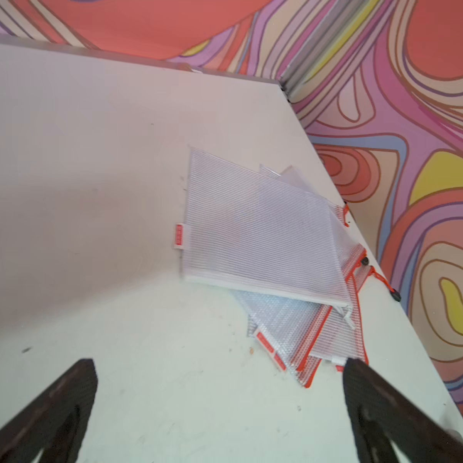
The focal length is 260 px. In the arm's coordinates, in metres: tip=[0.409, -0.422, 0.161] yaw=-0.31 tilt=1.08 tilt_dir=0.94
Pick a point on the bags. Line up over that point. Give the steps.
Bags: at (262, 232)
Spot straight below the gripper: (118, 382)
Offset right in the picture: about 0.153 m
Offset up in the picture: about 0.167 m
Picture right, in the arm's axes = (cos(yaw), sin(yaw)) = (cos(-0.31), sin(-0.31)) = (0.952, -0.305)
Picture up, in the arm's axes = (-sin(yaw), cos(yaw)) = (0.305, 0.952)
Move = offset right * picture right + offset up * picture up = 0.153 * (0.952, -0.305) + 0.167 * (0.305, 0.952) = (0.197, 0.112) m
Target = tip + move = (0.409, -0.422) + (0.197, 0.112) = (0.606, -0.310) m
Distance to move = sqrt(0.197^2 + 0.112^2) = 0.227 m
Lined up before the move (within 0.02 m)? 0.227 >= 0.02, so no
